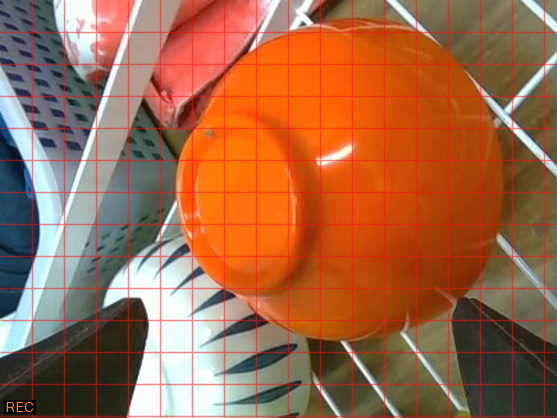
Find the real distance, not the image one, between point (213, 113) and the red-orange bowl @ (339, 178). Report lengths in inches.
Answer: 1.9 in
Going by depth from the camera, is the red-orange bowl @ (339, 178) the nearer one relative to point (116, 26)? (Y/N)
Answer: Y
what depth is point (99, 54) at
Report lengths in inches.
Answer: 11.2 in
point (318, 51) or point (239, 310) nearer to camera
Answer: point (318, 51)
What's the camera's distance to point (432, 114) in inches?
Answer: 5.8 in
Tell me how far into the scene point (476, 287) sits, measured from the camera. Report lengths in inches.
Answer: 8.7 in
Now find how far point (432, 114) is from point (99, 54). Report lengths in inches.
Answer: 7.7 in
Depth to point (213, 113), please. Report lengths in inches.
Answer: 6.6 in
